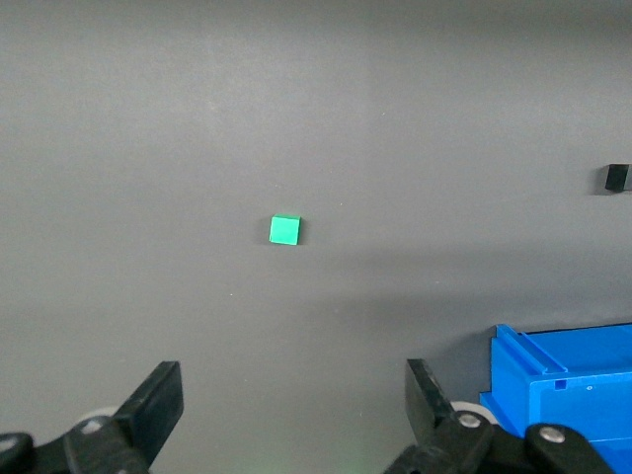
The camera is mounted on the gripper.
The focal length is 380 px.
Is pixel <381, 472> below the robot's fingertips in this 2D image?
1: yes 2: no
1: yes
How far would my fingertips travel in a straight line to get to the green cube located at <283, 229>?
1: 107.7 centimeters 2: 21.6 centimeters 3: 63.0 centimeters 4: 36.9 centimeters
4: 36.9 centimeters
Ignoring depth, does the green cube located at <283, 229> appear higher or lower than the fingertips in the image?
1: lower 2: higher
2: higher
